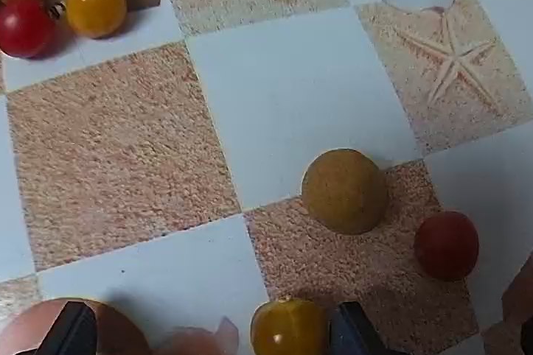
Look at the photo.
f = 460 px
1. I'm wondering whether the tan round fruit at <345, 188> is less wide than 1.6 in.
yes
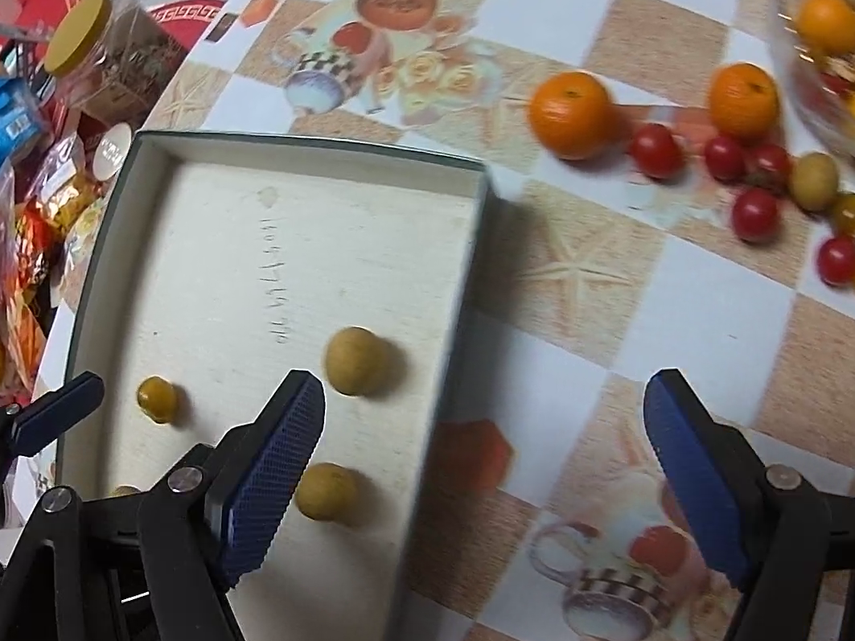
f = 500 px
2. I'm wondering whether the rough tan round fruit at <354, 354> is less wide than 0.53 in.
no
